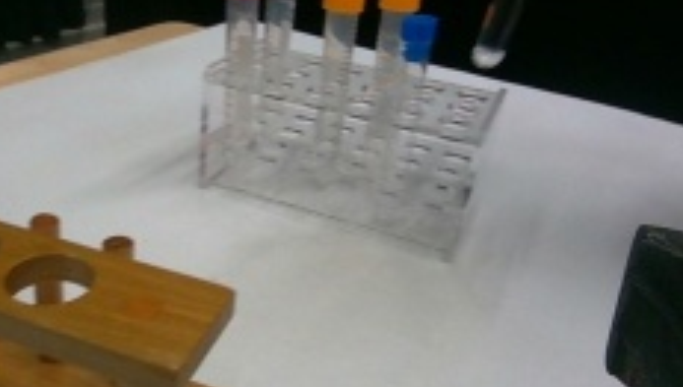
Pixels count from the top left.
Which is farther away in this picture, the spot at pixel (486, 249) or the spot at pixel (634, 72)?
The spot at pixel (634, 72)
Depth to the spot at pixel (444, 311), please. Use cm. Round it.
31 centimetres
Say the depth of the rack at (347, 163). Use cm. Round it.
35 centimetres
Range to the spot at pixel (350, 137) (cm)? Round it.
34 centimetres
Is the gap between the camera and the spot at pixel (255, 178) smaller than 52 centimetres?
Yes
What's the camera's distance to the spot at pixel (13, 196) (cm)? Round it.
34 centimetres
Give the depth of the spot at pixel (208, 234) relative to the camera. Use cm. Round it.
34 centimetres
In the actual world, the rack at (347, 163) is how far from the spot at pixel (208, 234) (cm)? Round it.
8 centimetres
